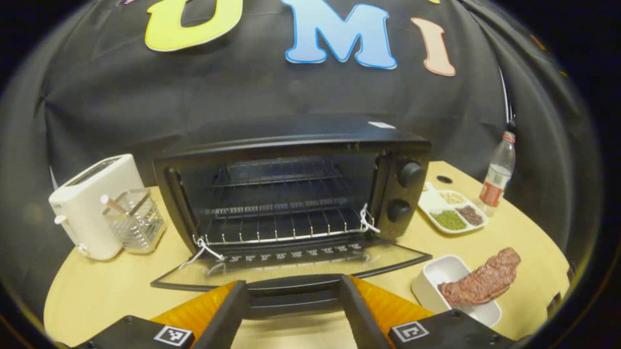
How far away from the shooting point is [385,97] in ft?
1.895

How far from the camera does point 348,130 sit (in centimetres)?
26.5

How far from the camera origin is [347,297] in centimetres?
11.6

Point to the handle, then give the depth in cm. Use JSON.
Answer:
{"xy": [292, 289], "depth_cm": 14.0}

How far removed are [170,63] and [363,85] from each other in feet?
1.801

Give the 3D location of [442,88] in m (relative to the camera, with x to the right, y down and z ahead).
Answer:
(0.494, -0.369, 0.595)

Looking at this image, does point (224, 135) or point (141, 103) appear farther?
point (141, 103)

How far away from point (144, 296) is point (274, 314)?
0.248 meters

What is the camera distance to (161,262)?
26.8 cm

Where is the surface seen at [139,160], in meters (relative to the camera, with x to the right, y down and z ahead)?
(-0.532, -0.063, 0.493)

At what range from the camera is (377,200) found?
0.279 m

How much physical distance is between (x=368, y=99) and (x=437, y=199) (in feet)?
1.209

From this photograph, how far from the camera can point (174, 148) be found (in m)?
0.222

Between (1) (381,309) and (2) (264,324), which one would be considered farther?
(2) (264,324)

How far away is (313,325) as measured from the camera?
187mm

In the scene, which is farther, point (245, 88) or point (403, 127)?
point (403, 127)

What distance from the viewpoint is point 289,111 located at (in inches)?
21.29

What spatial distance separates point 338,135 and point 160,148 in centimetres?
53.7
